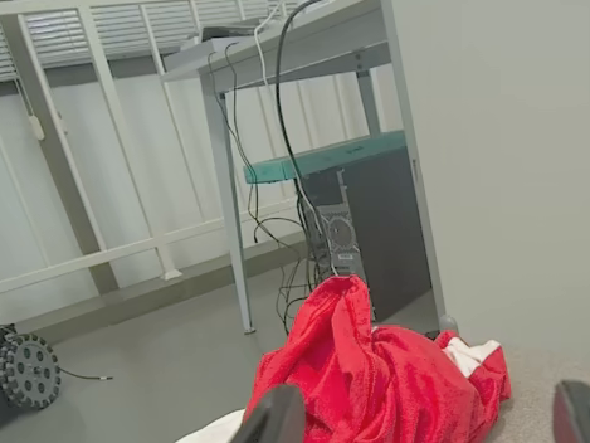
1. What's the depth to the surface at column 386, row 419? No need to be exact. Say it as you would aloud.
thirty-one centimetres
2. Can you tell me whether the surface at column 199, row 150 or the surface at column 450, row 176 is closer to the camera?
the surface at column 450, row 176
3. Please tell me the depth of the surface at column 510, row 431 as seen from the camera. No need to be exact. Say it as you would aloud.
thirty-seven centimetres
4. the depth at the surface at column 61, row 123? No need to be exact. Say it as you would aloud.
one hundred ninety-seven centimetres
5. How far does the surface at column 126, row 249 lie from the point of view of this shot? No need to be exact. Say it as you would aloud.
two hundred six centimetres
